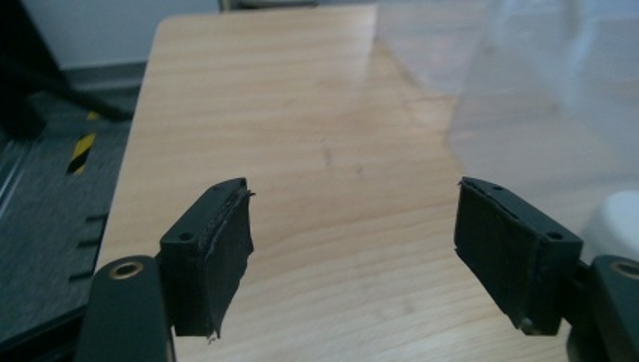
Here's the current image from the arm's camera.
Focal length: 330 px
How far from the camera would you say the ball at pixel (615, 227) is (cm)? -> It's about 14.1 cm away.
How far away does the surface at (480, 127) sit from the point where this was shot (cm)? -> Its depth is about 21.6 cm.
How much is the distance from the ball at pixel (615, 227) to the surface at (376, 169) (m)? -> ~0.135 m
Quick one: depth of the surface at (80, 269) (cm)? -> 81.1 cm.
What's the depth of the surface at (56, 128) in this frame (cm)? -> The camera is 116.3 cm from the surface at (56, 128).
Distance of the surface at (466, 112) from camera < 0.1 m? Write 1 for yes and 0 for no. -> 0
